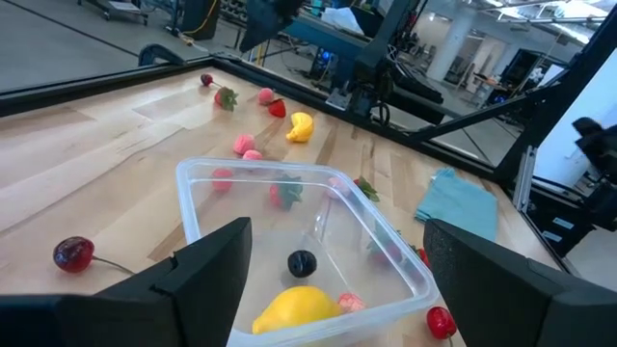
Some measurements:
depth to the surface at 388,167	22.4 in
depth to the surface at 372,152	23.6 in
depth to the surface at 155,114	18.5 in
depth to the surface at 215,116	20.7 in
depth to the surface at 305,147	20.7 in
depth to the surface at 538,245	20.2 in
